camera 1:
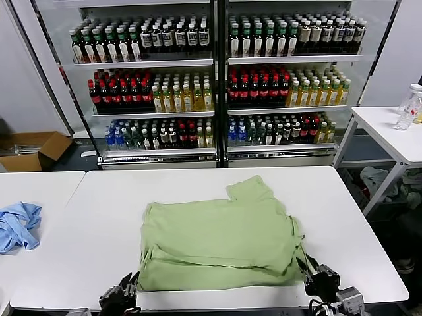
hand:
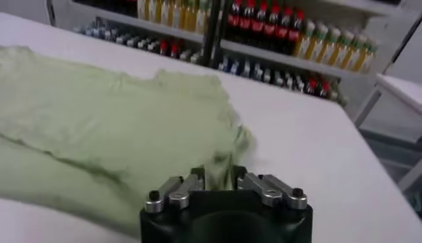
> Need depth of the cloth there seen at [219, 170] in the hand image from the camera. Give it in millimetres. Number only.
316
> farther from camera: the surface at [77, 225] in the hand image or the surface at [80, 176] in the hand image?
surface at [80, 176] in the hand image
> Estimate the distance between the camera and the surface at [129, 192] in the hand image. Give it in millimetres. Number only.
274
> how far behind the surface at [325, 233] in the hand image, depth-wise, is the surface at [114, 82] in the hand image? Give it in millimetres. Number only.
185
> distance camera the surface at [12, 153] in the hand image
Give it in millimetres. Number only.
292
